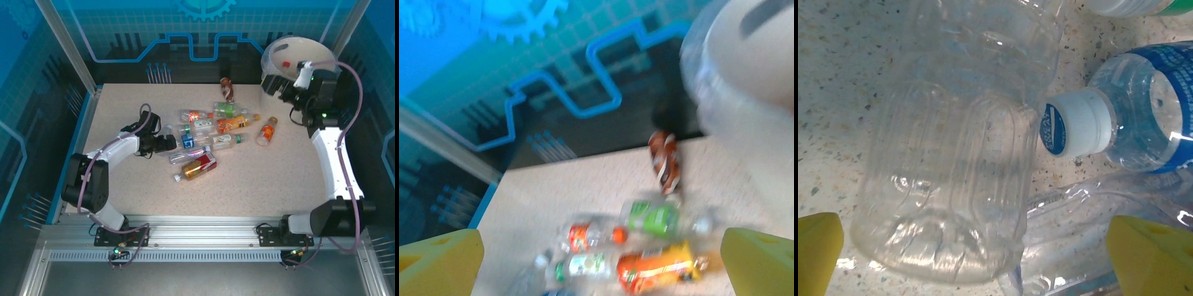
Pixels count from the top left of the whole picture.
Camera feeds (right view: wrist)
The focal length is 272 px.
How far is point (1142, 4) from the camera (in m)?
0.125
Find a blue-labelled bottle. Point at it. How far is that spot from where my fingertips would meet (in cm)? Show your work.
Where the fingertips would meet: at (973, 227), depth ≈ 9.3 cm
Blue-labelled bottle: at (1145, 116), depth ≈ 11.6 cm
Forward = object depth − fingertip depth = 11.6 − 9.3 = 2.3 cm
Right of the fingertips ≈ 7.4 cm
Down from the fingertips ≈ -4.0 cm
Total distance = √(forward² + right² + down²) = √(2.3² + 7.4² + (-4.0)²) = 8.7 cm
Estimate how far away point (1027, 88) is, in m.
0.153
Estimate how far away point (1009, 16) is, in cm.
14.8
